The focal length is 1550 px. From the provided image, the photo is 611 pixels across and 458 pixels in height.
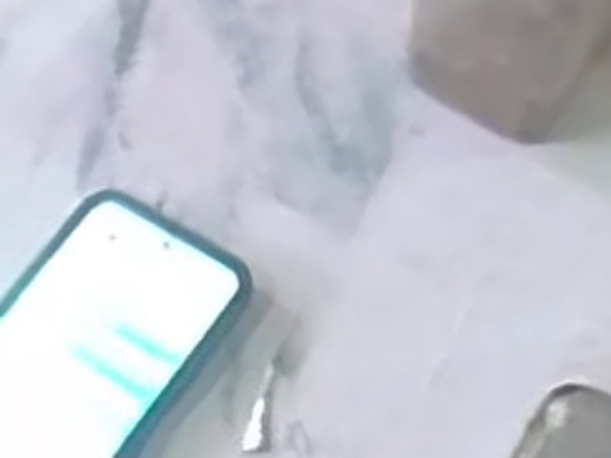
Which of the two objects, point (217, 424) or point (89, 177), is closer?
point (217, 424)

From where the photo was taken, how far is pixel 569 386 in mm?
613

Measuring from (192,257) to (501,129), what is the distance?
148mm

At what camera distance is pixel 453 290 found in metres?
0.64

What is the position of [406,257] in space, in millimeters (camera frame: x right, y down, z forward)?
(41, 12, 644)

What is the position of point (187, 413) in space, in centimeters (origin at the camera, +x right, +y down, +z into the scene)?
(-4.5, 7.0, 59.2)

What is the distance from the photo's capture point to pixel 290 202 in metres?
0.65

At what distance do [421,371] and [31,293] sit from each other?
156 mm

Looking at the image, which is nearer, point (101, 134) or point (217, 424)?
point (217, 424)

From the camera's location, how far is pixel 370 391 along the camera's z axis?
61.0 cm

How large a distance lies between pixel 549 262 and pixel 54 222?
0.20 meters

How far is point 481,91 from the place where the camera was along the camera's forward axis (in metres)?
0.66

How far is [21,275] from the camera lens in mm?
621

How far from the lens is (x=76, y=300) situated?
606mm

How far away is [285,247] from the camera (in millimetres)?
641

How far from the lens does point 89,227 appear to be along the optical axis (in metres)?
0.63

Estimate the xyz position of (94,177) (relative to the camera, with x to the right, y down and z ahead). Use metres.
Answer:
(-0.091, -0.022, 0.667)

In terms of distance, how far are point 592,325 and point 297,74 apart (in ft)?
0.57

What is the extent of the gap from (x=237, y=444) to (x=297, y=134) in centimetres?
14.9

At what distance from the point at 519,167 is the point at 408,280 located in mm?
74

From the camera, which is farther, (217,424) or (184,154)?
(184,154)
